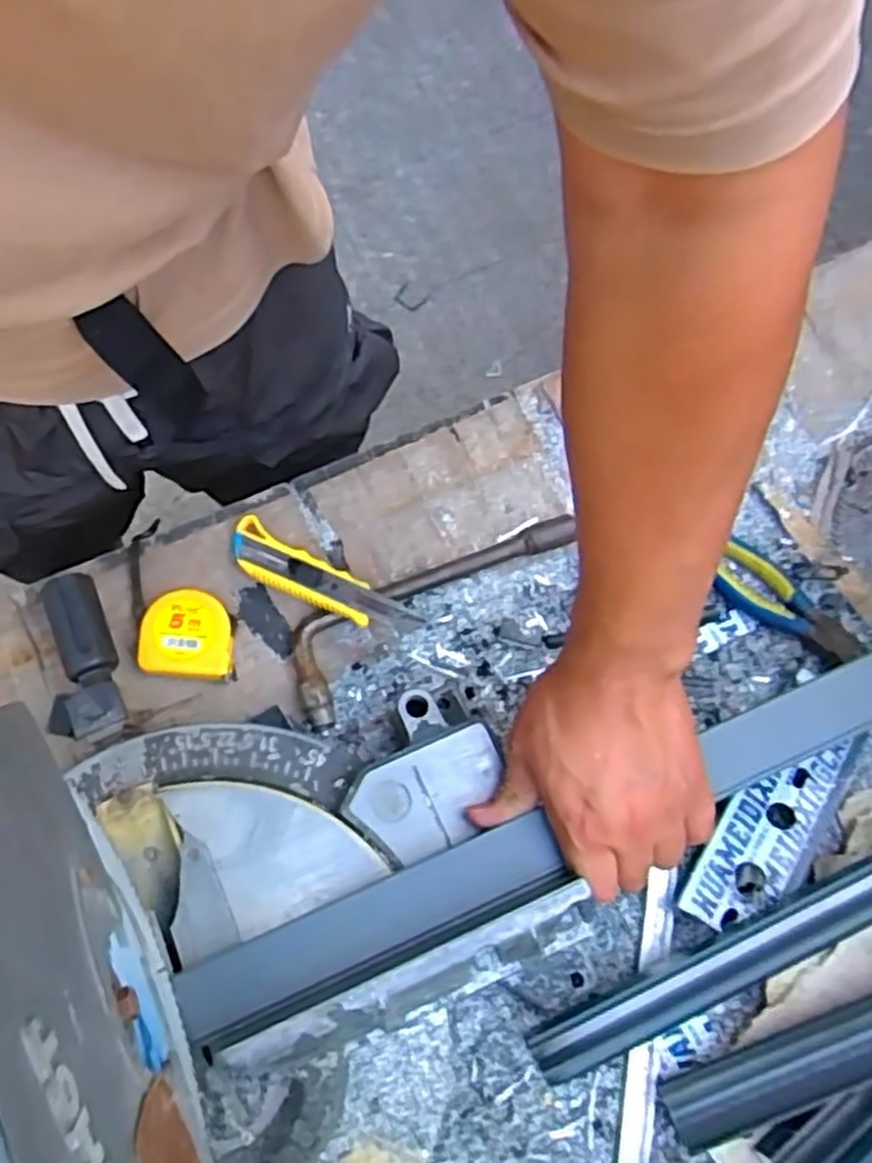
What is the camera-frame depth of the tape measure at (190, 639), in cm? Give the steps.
Opposite edges: (138, 634), (234, 634)
Actual size across the line of sight ≈ 7.4 cm
Apparent size = 234 − 138 = 96 px
Focal length ≈ 800 px
Distance from the camera = focal length × actual size / apparent size = 800 × 7.4 / 96 = 61.7 cm
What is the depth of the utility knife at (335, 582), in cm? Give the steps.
Opposite edges: (236, 523), (413, 630)
Actual size across the line of sight ≈ 15.9 cm
Apparent size = √((413 − 236)² + (630 − 523)²) = 207 px
Distance from the camera = focal length × actual size / apparent size = 800 × 15.9 / 207 = 61.4 cm
